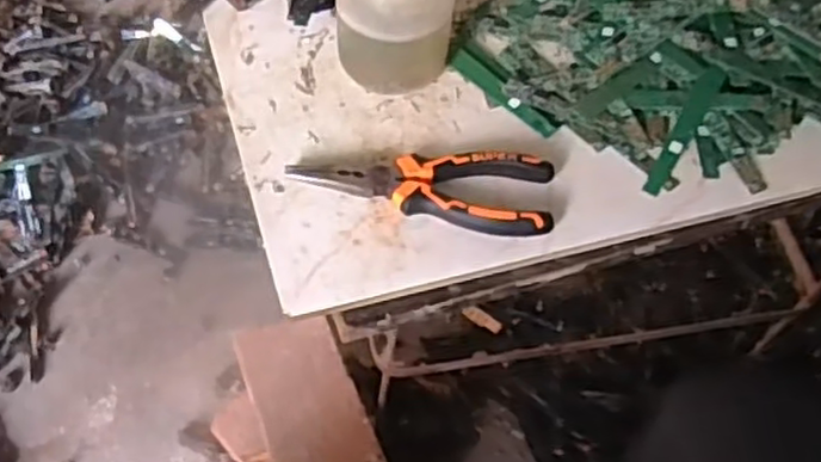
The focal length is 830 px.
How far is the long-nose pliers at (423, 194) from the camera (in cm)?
51.3
